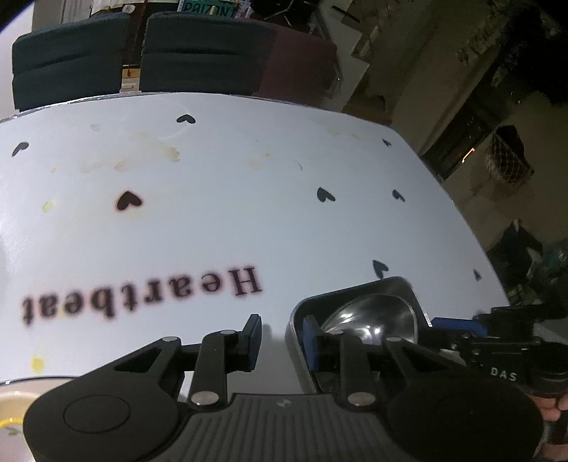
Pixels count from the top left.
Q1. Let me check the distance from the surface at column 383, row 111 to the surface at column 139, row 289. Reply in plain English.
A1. About 3157 millimetres.

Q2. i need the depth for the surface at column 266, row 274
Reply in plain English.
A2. I'd estimate 232 millimetres.

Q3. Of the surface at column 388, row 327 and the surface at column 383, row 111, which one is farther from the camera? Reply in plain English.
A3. The surface at column 383, row 111 is deeper.

